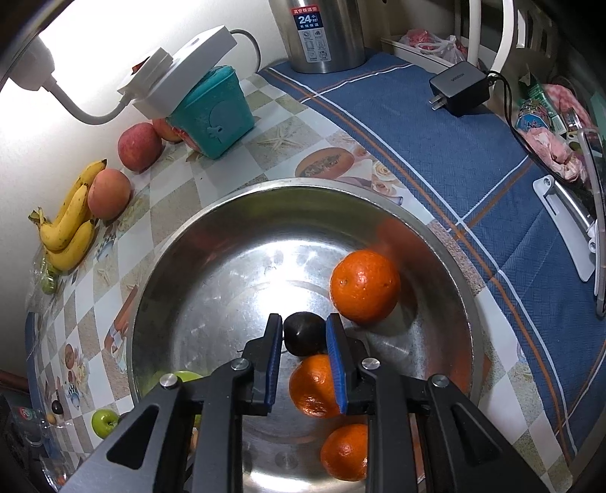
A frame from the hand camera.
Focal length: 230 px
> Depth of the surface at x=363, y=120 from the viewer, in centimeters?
19.8 centimeters.
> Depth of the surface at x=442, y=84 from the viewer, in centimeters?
16.0 centimeters.
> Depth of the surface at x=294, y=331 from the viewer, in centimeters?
12.2 centimeters.
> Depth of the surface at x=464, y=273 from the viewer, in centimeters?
12.8 centimeters.
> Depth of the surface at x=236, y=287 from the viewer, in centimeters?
16.5 centimeters.
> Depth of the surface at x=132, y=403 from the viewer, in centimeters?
15.0 centimeters.
